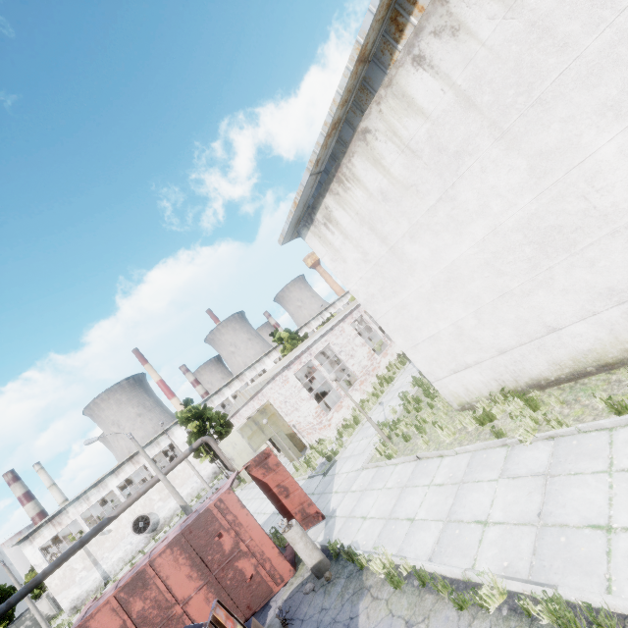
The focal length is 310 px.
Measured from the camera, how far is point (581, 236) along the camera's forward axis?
19.9ft

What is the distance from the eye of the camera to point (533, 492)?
5.66 metres

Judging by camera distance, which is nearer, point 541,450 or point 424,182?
point 541,450

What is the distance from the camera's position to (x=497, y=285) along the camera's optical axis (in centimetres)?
746

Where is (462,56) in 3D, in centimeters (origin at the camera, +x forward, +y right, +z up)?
(593, 281, 486)

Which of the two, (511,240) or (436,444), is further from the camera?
(436,444)

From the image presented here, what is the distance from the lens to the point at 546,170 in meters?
5.94

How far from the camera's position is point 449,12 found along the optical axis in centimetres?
575

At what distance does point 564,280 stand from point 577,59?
152 inches

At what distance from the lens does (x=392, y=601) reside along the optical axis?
19.5ft

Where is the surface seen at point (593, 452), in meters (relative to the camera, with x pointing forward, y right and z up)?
(5.50, 4.89, -2.43)

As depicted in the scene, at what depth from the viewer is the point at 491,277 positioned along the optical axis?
7.46 meters

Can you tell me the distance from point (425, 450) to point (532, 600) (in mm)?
5343

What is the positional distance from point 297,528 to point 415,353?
5.96 metres

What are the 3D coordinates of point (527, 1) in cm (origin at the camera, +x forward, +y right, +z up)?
(511, 348, 509)

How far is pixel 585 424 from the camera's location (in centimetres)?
593

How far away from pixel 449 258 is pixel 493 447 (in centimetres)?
469

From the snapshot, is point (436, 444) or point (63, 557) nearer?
point (436, 444)

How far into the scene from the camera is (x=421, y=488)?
27.0 ft

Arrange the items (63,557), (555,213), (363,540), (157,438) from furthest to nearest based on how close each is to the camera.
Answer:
(157,438)
(63,557)
(363,540)
(555,213)

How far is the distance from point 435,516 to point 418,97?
9136mm

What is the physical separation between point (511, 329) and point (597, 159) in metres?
3.81

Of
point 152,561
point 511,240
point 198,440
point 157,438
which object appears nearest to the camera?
point 511,240
